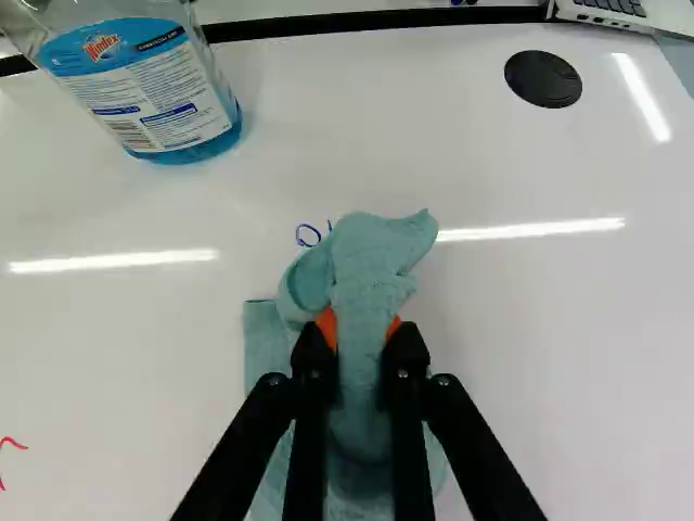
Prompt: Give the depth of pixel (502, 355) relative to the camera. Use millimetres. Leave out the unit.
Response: 207

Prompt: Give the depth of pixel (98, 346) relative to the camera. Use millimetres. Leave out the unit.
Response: 201

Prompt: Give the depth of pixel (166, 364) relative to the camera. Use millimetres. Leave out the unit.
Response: 199

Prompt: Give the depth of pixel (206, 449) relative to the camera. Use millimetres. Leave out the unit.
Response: 183

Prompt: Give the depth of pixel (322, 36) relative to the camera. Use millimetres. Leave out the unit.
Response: 306

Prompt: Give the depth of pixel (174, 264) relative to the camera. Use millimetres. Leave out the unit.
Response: 222

